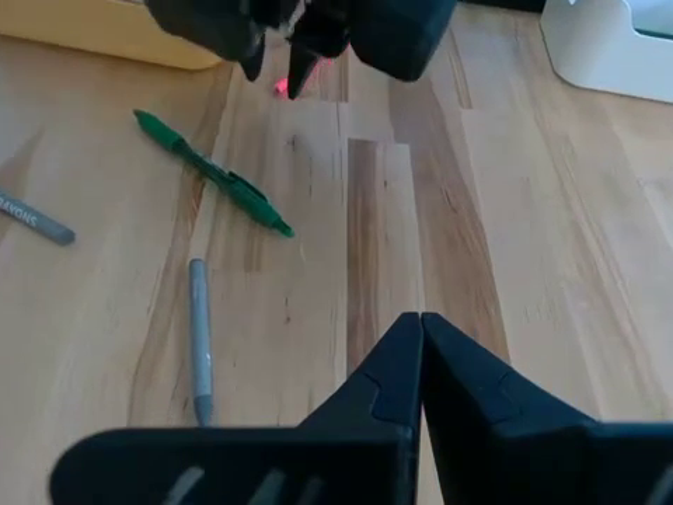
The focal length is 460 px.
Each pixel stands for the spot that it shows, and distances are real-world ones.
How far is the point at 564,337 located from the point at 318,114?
0.730ft

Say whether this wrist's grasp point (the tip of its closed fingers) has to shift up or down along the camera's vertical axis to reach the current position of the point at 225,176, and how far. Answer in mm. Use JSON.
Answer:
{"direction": "up", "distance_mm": 65}

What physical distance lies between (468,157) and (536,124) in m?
0.079

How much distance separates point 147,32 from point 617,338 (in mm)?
353

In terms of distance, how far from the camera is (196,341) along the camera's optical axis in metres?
0.227

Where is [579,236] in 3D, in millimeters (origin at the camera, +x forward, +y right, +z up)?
(286, 162, 11)

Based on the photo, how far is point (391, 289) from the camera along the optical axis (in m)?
0.254

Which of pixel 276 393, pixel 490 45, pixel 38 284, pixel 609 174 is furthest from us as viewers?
pixel 490 45

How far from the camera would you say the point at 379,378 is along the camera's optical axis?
0.071 m

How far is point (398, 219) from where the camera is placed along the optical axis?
0.926ft

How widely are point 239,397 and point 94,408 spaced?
0.201 ft

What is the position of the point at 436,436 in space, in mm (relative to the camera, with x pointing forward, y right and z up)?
(84, 19, -35)

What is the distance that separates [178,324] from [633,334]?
0.251m

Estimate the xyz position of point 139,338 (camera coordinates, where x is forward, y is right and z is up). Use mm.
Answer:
(229, -94, -42)

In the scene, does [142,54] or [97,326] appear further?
[142,54]

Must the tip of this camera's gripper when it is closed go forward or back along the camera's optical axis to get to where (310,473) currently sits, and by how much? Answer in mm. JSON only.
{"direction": "back", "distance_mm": 72}

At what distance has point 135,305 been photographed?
0.782 feet

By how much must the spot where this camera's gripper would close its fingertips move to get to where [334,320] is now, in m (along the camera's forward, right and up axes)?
(0.133, -0.022, -0.017)

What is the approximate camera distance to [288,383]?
22.0 cm

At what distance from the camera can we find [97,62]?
1.122ft

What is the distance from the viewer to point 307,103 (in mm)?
338

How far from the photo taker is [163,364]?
222 millimetres

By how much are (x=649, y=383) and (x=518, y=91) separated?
0.251 meters

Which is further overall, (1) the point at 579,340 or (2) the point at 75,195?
(2) the point at 75,195

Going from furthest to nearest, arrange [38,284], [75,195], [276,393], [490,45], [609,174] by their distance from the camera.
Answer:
[490,45]
[609,174]
[75,195]
[38,284]
[276,393]

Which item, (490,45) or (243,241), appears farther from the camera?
(490,45)

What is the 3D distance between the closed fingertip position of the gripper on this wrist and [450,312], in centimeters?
14.7
